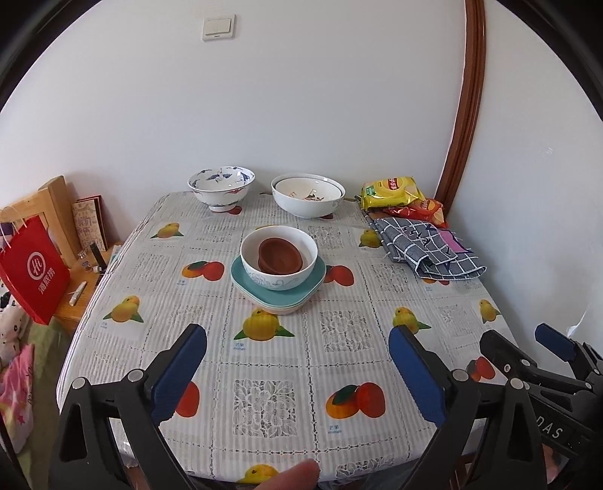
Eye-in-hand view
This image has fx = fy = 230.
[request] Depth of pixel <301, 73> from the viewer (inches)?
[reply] 19.1
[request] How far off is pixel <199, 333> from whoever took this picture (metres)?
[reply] 0.103
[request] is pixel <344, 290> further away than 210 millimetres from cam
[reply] yes
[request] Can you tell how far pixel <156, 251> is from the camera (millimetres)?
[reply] 436
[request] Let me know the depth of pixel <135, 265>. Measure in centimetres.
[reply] 39.7
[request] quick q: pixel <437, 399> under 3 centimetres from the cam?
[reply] no
